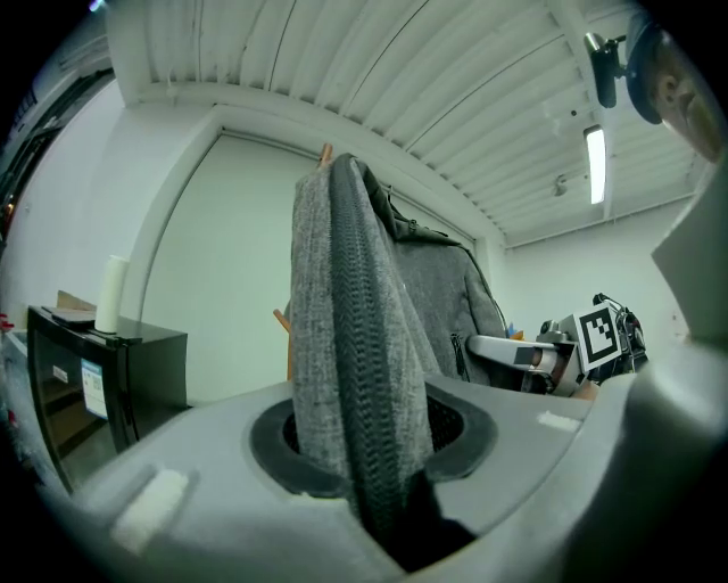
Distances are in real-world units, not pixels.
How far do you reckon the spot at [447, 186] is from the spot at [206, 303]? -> 2.57 metres
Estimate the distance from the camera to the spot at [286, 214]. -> 1.14 metres
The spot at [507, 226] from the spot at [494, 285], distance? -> 1.19 metres
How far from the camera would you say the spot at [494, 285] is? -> 2.22 metres
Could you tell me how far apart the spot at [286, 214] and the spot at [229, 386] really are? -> 1.22 metres
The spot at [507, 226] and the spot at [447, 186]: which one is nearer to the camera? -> the spot at [447, 186]
